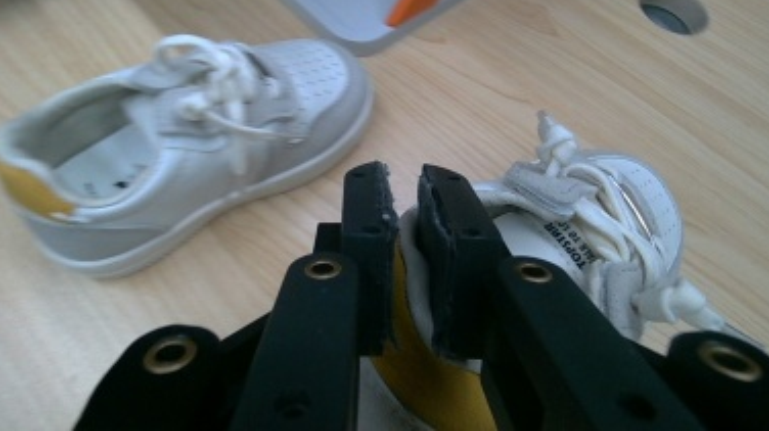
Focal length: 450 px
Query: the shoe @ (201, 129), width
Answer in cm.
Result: About 6.5 centimeters
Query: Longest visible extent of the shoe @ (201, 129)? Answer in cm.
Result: About 14.7 centimeters
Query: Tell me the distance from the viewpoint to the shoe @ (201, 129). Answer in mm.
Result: About 159 millimeters
